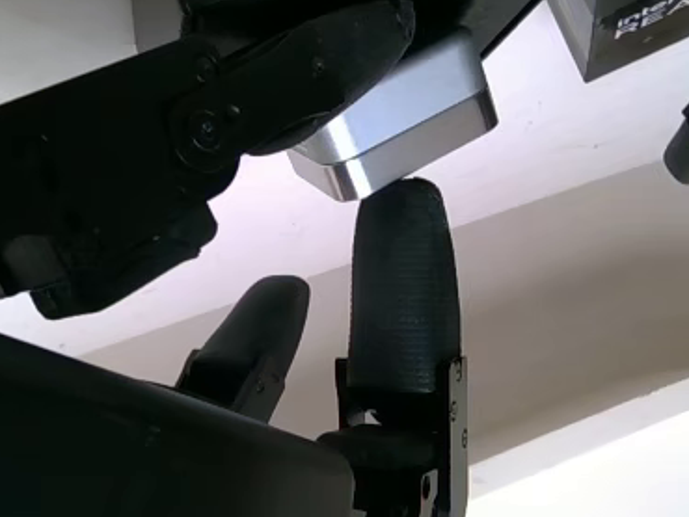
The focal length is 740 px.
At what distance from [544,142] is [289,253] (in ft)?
0.668

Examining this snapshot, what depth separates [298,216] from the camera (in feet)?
1.410

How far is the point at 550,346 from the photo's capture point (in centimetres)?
109.2

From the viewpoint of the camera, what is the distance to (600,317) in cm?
110.3

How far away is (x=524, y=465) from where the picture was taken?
0.996m

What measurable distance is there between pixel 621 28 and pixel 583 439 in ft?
2.888

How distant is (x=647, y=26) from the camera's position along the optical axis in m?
0.226

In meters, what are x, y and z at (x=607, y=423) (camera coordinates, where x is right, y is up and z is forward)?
(0.353, -0.222, 1.006)

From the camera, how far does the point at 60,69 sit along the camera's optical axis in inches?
7.68

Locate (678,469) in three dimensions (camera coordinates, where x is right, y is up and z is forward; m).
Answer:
(0.493, -0.313, 1.108)

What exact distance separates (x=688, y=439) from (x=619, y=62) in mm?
1007

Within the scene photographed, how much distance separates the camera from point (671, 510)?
1.108 meters

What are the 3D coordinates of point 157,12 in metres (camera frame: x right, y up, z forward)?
(-0.036, 0.047, 0.138)

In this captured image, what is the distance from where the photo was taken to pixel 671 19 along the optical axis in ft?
0.746

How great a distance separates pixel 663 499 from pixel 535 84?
925 mm

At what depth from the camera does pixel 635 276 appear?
110.8cm

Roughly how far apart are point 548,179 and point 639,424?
45.1 centimetres

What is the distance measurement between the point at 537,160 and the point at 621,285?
0.573 metres
